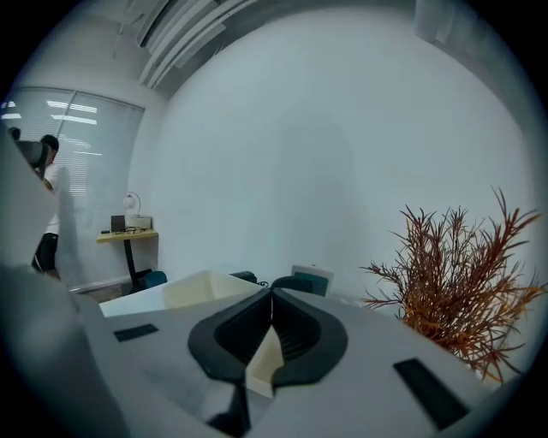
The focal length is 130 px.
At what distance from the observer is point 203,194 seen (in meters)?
0.638

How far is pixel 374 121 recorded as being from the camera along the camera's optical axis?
27.1 centimetres

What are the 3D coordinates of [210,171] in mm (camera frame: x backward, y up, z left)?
(-607, 265, 326)

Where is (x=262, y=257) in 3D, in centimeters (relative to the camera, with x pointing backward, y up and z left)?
(-47.8, -13.3, 4.1)

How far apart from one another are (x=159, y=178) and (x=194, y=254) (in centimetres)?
95.6

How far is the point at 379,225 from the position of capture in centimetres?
29.4

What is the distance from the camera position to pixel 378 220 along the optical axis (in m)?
0.295

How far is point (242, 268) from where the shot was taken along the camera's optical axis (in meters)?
0.524

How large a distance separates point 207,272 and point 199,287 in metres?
0.037

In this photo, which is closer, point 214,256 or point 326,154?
point 326,154

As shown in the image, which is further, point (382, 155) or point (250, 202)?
point (250, 202)

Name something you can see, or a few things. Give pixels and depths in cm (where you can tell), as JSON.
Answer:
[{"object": "box", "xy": [201, 289], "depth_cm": 23.3}, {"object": "window", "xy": [104, 171]}, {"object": "holder", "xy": [312, 278], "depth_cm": 15.8}]

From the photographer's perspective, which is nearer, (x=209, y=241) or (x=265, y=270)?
(x=265, y=270)

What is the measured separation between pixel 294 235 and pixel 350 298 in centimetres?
26.1

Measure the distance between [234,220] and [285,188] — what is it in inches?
10.17

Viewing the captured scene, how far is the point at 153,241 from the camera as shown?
1.094 meters

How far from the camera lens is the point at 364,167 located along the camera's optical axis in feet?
1.000

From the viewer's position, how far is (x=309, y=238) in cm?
39.1
